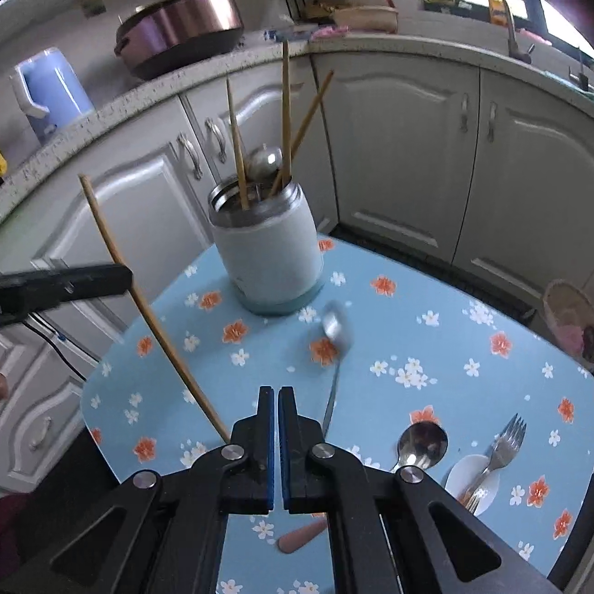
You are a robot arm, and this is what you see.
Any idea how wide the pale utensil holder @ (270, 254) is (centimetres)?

About 9.4 cm across.

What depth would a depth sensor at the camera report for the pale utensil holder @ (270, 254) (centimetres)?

Close to 23.9 cm.

